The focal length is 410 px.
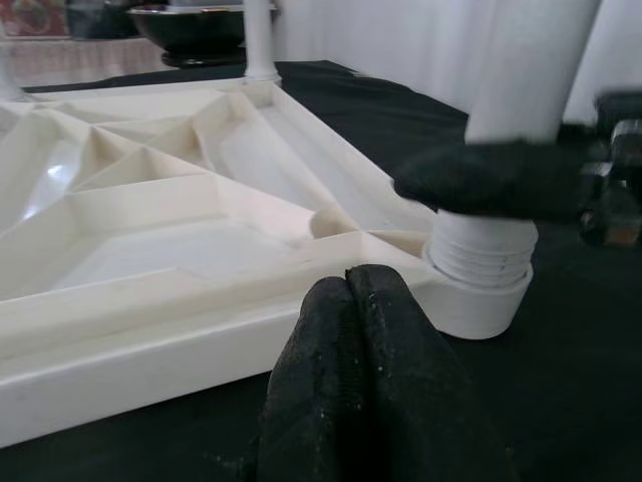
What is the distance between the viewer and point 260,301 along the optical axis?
0.17 m

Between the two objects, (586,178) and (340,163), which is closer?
(586,178)

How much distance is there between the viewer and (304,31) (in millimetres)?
923

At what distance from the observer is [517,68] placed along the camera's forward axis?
0.16 metres

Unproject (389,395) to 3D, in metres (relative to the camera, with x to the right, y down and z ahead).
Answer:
(0.009, 0.022, 0.060)

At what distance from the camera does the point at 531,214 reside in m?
0.15

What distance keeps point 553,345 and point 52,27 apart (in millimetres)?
1340

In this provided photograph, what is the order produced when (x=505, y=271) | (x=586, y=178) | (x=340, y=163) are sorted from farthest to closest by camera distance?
(x=340, y=163) > (x=505, y=271) > (x=586, y=178)

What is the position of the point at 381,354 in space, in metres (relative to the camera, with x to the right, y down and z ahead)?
(0.009, 0.018, 0.065)

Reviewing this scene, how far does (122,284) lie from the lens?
0.15 m

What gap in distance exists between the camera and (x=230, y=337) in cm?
16.2

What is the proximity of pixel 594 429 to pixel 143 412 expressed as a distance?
0.19 meters

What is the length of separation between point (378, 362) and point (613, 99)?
0.15 metres

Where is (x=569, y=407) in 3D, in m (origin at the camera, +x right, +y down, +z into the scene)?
(0.109, 0.073, 0.184)

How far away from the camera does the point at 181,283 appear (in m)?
0.16

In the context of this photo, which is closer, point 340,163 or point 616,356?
point 616,356

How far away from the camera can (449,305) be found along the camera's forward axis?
0.20m

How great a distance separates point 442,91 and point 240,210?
47.7 centimetres

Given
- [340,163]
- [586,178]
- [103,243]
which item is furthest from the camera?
[340,163]

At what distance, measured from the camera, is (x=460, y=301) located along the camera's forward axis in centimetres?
20.2

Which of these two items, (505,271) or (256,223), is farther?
(256,223)

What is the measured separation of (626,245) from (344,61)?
0.80m

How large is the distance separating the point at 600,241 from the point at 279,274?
0.12 m
